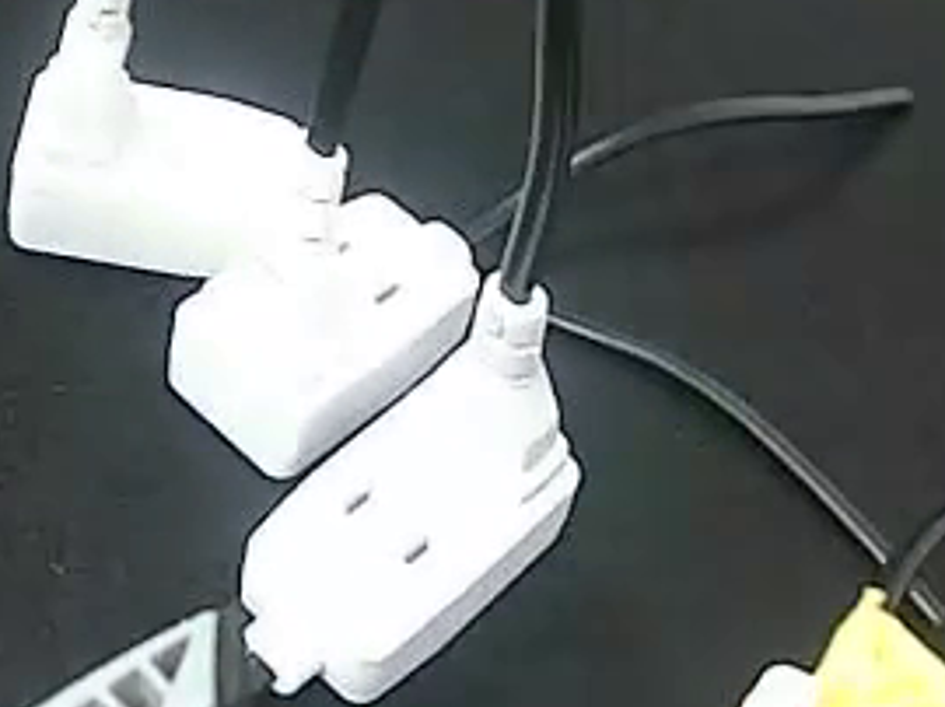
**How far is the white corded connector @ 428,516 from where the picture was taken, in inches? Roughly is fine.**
Roughly 9 inches.

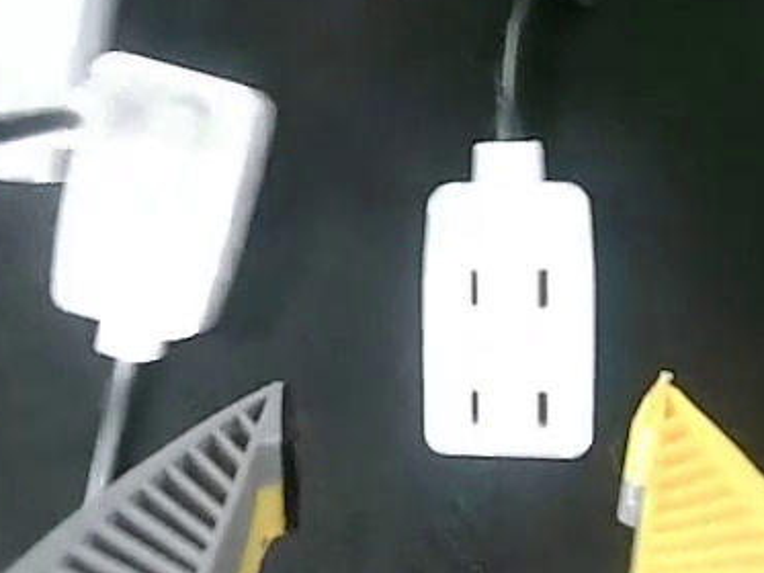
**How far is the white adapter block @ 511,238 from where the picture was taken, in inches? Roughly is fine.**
Roughly 6 inches.

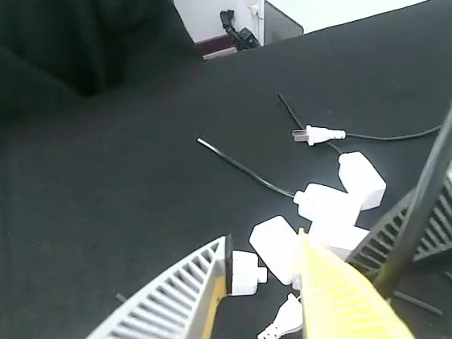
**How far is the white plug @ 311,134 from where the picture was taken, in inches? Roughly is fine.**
Roughly 14 inches.

